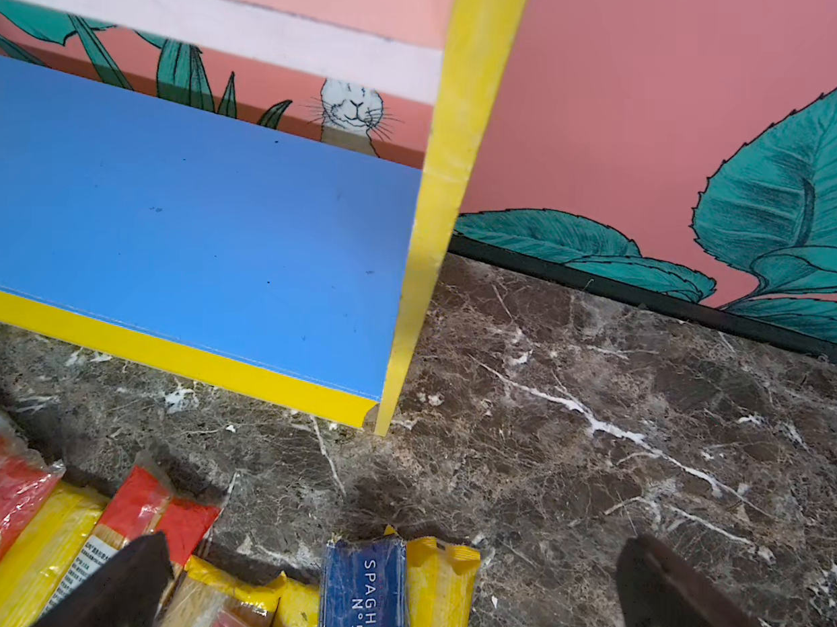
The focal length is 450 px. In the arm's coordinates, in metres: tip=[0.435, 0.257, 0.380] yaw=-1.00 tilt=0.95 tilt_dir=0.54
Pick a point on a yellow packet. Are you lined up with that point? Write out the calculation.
Yellow packet: pixel (443, 565)
Spot straight below the gripper: (372, 556)
Offset right in the image ≈ 0.063 m
Offset up in the image ≈ -0.006 m
Image right, in the arm's axes = (cos(yaw), sin(yaw)) = (cos(-1.00), sin(-1.00)) = (0.540, -0.841)
Image up, in the arm's axes = (-sin(yaw), cos(yaw)) = (0.841, 0.540)
Move = offset right × image right + offset up × image up = 0.063 × (0.540, -0.841) + (-0.006) × (0.841, 0.540) = (0.029, -0.056) m
Goal = tip + move = (0.435, 0.257) + (0.029, -0.056) = (0.464, 0.201) m
Length of the move = √(0.029² + (-0.056)²) = 0.063 m
Lined up (within 0.02 m)? 0.063 ≥ 0.02, so no
